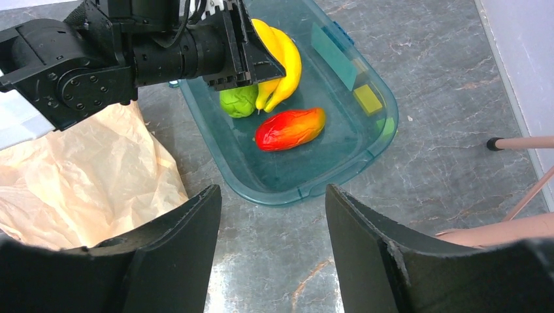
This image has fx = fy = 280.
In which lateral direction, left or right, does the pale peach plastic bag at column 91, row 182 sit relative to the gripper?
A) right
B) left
B
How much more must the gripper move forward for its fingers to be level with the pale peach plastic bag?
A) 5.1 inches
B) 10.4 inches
A
